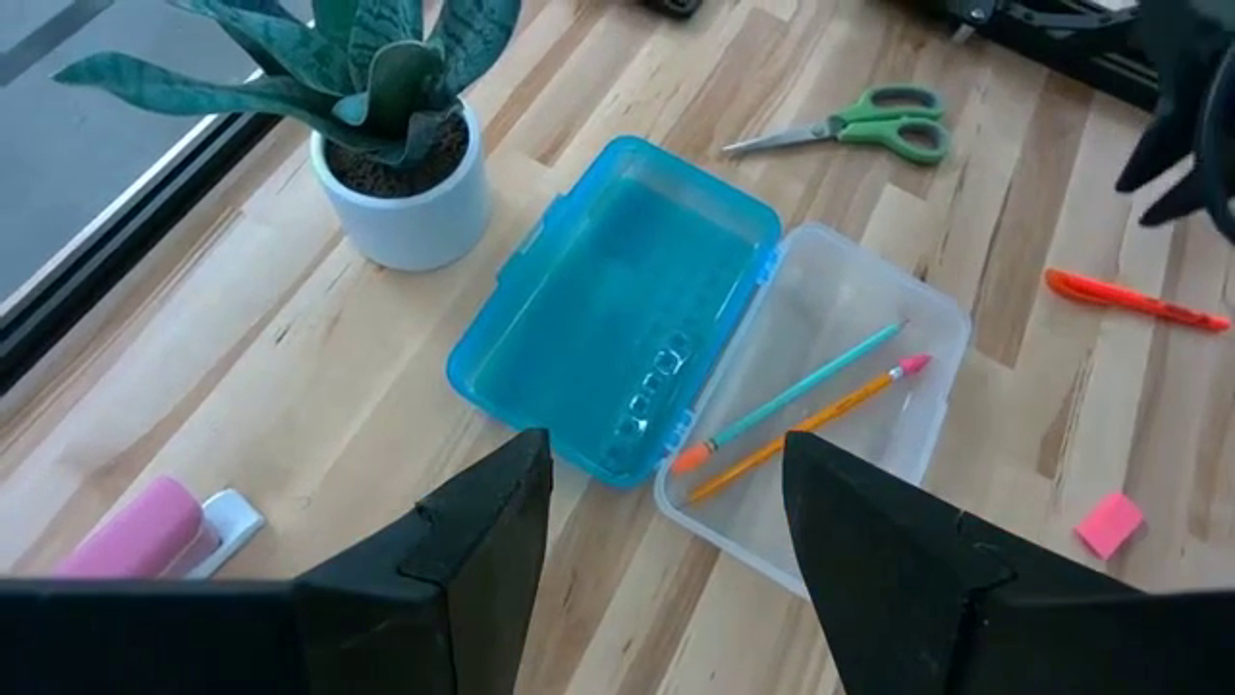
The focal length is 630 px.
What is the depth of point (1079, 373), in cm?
43.2
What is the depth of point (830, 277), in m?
0.426
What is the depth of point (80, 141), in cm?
135.9
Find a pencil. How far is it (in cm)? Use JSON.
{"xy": [911, 365], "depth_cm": 40.7}
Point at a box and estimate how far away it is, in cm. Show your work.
Pixel: (662, 311)
Edges: (524, 243), (923, 474)
Span in the image = sqrt((923 - 524)**2 + (474 - 243)**2) = 461 px
True span ~ 27.6 cm
Distance = focal length * true span / span in the image = 630 * 27.6 / 461 = 37.7 cm
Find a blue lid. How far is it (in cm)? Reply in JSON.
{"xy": [585, 354], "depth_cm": 39.7}
